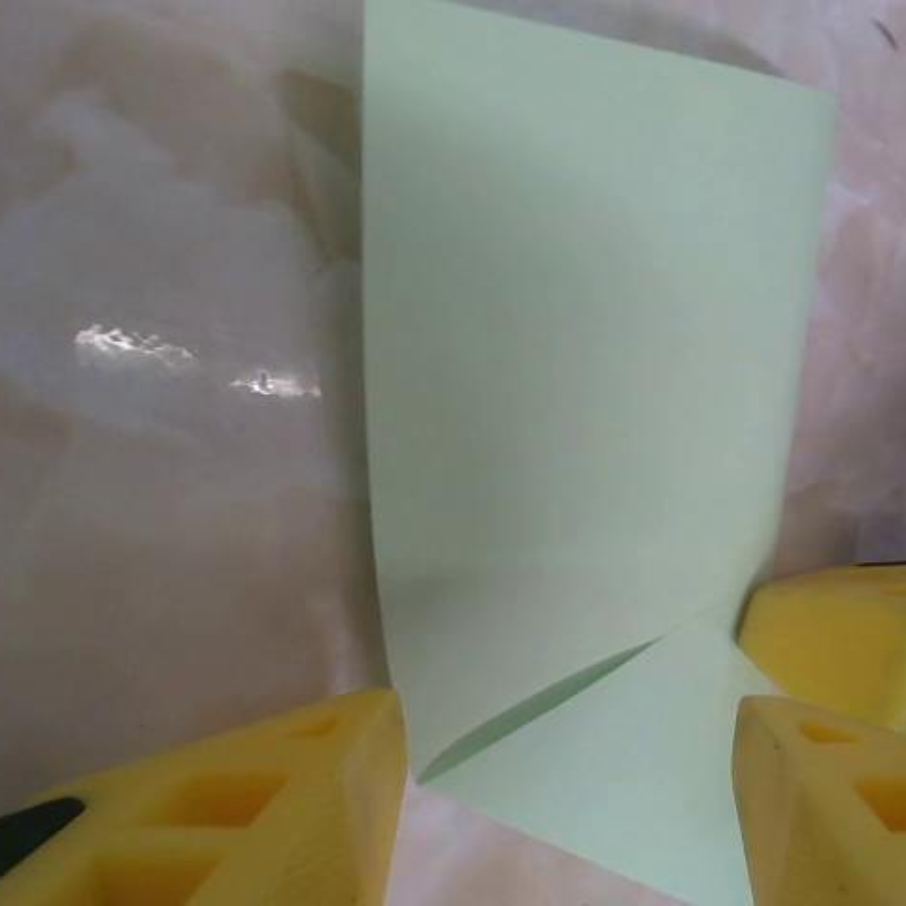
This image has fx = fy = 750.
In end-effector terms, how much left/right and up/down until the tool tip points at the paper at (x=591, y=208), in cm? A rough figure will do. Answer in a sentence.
Shift 0 cm to the right and 6 cm up.
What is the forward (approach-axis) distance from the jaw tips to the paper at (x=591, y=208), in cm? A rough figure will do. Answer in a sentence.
That'd be 5 cm.
